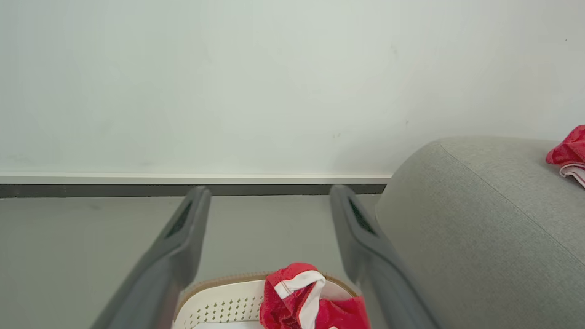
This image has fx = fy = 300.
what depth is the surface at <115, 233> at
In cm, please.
62.6 cm.
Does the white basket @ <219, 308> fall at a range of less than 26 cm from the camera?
No.
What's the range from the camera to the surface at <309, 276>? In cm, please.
43.8 cm.
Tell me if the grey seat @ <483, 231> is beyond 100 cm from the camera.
No.
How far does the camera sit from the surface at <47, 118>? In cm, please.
56.4 cm.
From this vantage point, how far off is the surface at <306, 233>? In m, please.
0.782 m.
